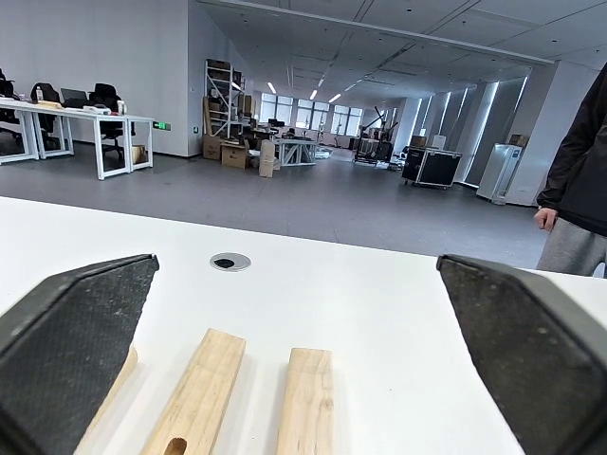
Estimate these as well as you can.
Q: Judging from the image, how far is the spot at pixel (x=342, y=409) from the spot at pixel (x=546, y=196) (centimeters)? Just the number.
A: 121.0
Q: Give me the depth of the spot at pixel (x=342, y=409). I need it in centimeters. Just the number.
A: 22.3
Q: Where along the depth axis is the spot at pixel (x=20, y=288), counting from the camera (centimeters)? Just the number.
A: 29.8
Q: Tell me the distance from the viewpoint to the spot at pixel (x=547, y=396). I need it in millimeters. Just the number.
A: 54
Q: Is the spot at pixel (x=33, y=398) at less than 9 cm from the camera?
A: Yes.
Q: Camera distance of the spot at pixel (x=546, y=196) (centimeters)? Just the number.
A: 103.0
